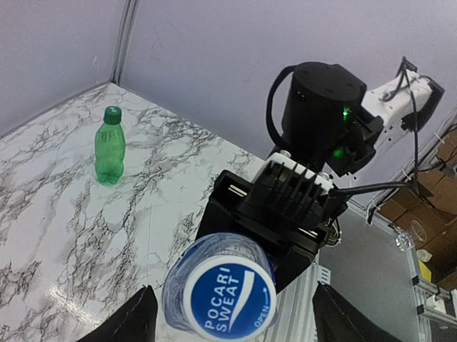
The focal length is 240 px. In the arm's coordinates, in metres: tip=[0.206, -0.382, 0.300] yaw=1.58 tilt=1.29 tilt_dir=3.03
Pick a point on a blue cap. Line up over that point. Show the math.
Blue cap: pixel (229, 290)
Going straight down, the gripper lands at: (235, 300)
Offset right in the image ~ -0.008 m
Offset up in the image ~ -0.001 m
Image right, in the arm's axes = (cos(yaw), sin(yaw)) = (cos(1.58), sin(1.58)) = (-0.009, 1.000)
Image up, in the arm's axes = (-sin(yaw), cos(yaw)) = (-1.000, -0.009)
Move = offset right * image right + offset up * image up = -0.008 * (-0.009, 1.000) + (-0.001) * (-1.000, -0.009) = (0.001, -0.008) m
Goal = tip + move = (0.206, -0.382) + (0.001, -0.008) = (0.207, -0.390) m
Length of the move = sqrt(0.001**2 + (-0.008)**2) = 0.008 m
Lined up before the move (within 0.02 m)? 0.008 < 0.02, so yes
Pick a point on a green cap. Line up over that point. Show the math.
Green cap: pixel (113, 113)
Going straight down, the gripper lands at: (235, 300)
Offset right in the image ~ -0.159 m
Offset up in the image ~ 0.295 m
Image right, in the arm's axes = (cos(yaw), sin(yaw)) = (cos(1.58), sin(1.58)) = (-0.009, 1.000)
Image up, in the arm's axes = (-sin(yaw), cos(yaw)) = (-1.000, -0.009)
Move = offset right * image right + offset up * image up = -0.159 * (-0.009, 1.000) + 0.295 * (-1.000, -0.009) = (-0.294, -0.162) m
Goal = tip + move = (0.206, -0.382) + (-0.294, -0.162) = (-0.088, -0.544) m
Length of the move = sqrt((-0.294)**2 + (-0.162)**2) = 0.336 m
Lined up before the move (within 0.02 m)? 0.336 >= 0.02, so no
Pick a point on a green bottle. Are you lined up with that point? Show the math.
Green bottle: pixel (110, 139)
Going straight down, the gripper lands at: (235, 300)
Offset right in the image ~ -0.158 m
Offset up in the image ~ 0.290 m
Image right, in the arm's axes = (cos(yaw), sin(yaw)) = (cos(1.58), sin(1.58)) = (-0.009, 1.000)
Image up, in the arm's axes = (-sin(yaw), cos(yaw)) = (-1.000, -0.009)
Move = offset right * image right + offset up * image up = -0.158 * (-0.009, 1.000) + 0.290 * (-1.000, -0.009) = (-0.289, -0.161) m
Goal = tip + move = (0.206, -0.382) + (-0.289, -0.161) = (-0.083, -0.543) m
Length of the move = sqrt((-0.289)**2 + (-0.161)**2) = 0.331 m
Lined up (within 0.02 m)? 0.331 >= 0.02, so no
